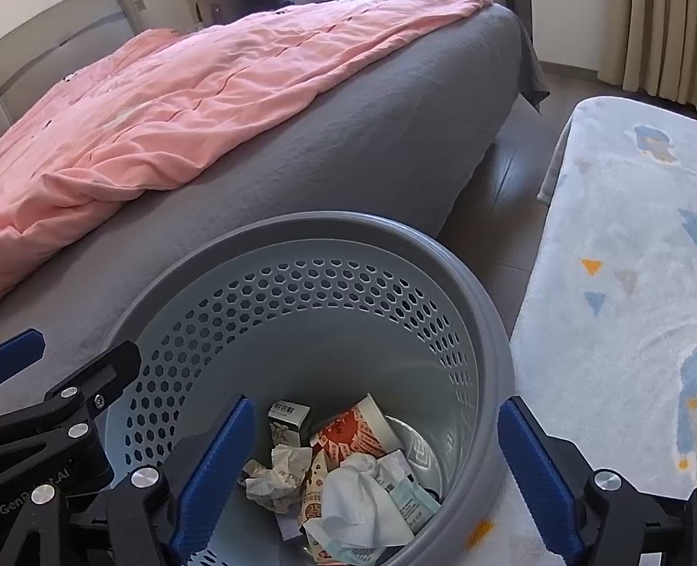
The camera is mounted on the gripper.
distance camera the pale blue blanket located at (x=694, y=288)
about 181 millimeters
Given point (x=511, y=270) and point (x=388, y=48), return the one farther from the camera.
point (x=511, y=270)
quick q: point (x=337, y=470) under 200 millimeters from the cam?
no
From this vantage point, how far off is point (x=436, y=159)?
about 558 millimeters
